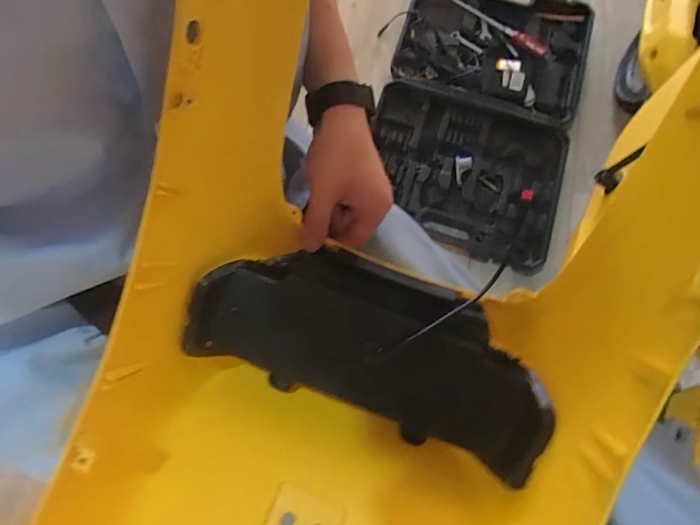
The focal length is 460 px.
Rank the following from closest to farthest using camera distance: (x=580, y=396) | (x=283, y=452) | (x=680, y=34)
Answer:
(x=580, y=396)
(x=283, y=452)
(x=680, y=34)

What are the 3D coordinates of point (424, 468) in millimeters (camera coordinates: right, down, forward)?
(63, 174, 389)

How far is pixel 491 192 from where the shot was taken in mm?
914

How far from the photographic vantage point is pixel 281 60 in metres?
0.31

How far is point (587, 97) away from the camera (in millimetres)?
999

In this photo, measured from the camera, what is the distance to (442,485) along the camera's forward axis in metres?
0.38

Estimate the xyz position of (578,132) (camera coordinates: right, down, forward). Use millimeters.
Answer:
(480, -273, 982)

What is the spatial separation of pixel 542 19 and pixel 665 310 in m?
0.91

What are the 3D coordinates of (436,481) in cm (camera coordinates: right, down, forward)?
(7.1, 18.1, 38.0)

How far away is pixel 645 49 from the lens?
75.6 cm

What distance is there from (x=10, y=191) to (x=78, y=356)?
13.1cm

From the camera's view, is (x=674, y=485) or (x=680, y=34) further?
(x=680, y=34)

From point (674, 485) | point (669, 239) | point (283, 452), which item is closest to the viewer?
point (669, 239)

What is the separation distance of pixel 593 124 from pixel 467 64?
286mm

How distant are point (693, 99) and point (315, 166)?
0.849ft

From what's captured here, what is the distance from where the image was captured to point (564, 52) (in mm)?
973

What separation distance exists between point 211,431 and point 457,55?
902 mm

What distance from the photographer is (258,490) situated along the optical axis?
0.37 meters

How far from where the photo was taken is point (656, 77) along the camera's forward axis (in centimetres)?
70.8

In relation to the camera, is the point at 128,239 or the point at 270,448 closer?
the point at 128,239

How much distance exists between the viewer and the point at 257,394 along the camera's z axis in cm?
41.0

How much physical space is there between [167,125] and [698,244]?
311 millimetres
